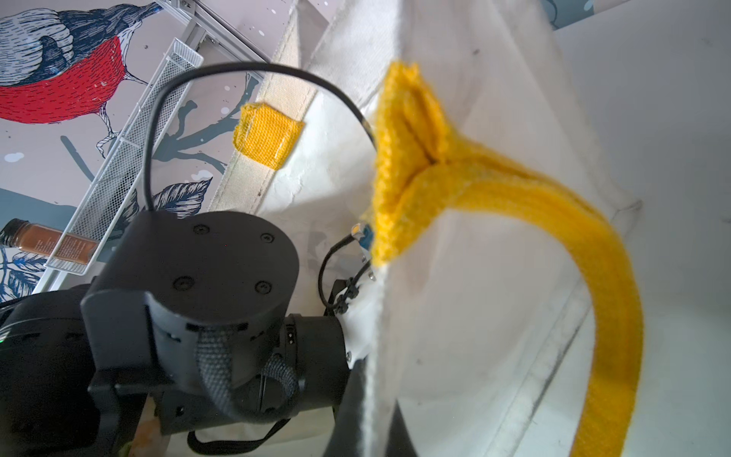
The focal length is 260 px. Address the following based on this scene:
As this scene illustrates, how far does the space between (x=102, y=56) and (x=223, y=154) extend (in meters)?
0.274

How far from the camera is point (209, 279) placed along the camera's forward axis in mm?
88

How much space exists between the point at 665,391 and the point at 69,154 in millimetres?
902

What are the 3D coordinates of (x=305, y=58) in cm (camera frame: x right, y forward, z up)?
(-3.2, 13.7, 8.4)

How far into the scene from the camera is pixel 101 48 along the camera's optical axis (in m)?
0.538

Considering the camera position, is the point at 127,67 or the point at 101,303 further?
the point at 127,67

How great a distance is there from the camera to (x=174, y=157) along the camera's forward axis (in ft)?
2.033

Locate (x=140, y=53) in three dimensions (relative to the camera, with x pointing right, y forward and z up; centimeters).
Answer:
(-50.4, 57.2, 36.0)

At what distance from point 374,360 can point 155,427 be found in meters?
0.116

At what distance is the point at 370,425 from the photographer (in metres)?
0.060

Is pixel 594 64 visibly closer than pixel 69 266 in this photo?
Yes

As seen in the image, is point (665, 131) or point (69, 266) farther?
point (69, 266)

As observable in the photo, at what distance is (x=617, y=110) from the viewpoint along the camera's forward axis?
9.10 inches

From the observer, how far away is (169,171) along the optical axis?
0.617m

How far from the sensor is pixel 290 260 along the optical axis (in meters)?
0.102

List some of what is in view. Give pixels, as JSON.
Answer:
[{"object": "yellow handle", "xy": [554, 221]}]

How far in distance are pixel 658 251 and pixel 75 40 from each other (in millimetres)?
935

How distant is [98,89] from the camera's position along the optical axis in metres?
0.541
